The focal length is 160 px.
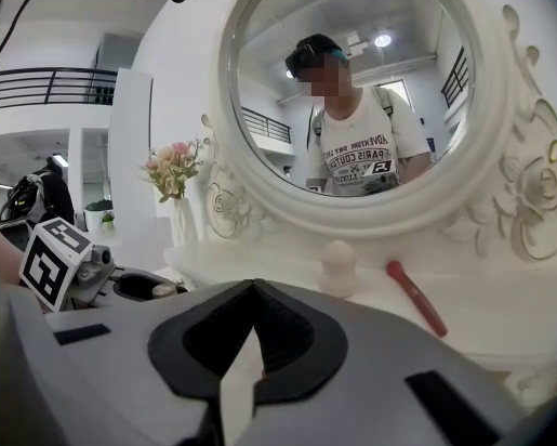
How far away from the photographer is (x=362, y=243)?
0.673 ft

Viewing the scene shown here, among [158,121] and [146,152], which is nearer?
[158,121]

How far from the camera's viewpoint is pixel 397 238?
0.18 meters

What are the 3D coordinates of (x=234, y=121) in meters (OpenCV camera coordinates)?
(-0.089, -0.212, 0.294)

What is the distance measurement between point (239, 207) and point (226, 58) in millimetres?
371

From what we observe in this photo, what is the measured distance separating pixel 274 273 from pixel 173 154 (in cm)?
35.2

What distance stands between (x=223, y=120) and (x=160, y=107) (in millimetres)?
696

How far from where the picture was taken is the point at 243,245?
1.141 feet

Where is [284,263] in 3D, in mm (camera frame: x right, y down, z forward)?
(11, 66, 266)

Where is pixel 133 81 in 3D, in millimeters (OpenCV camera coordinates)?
(-940, -920, 577)

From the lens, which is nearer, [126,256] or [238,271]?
[238,271]

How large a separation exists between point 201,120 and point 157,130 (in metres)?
0.62

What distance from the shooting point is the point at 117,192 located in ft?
2.17

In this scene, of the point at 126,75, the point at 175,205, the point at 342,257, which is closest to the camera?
the point at 342,257

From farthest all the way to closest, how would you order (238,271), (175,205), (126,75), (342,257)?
(126,75) > (175,205) > (238,271) > (342,257)

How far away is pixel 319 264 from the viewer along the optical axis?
0.797 feet

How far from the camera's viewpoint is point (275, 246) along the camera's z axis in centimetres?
29.9

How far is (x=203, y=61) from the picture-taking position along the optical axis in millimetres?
299

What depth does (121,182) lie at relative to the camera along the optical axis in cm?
67.1

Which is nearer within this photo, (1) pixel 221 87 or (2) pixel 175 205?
(1) pixel 221 87

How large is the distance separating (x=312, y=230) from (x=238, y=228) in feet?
0.57

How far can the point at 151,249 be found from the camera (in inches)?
33.88

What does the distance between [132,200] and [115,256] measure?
355mm
